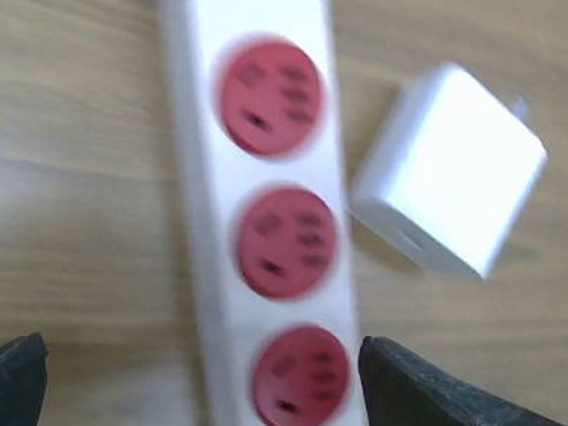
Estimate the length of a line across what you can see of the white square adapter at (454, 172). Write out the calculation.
Actual span ≈ 5.9 cm
Opposite edges: (379, 133), (521, 208)
Apparent span = √((521 − 379)² + (208 − 133)²) = 161 px
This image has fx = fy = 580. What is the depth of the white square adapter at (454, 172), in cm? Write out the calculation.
Depth = focal length × actual span ÷ apparent span = 580 × 5.9 ÷ 161 = 21.3 cm
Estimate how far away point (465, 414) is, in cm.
9.2
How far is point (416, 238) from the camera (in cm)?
20.9
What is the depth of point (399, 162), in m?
0.200
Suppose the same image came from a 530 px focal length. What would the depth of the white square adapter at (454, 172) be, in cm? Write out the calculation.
Depth = focal length × actual span ÷ apparent span = 530 × 5.9 ÷ 161 = 19.4 cm
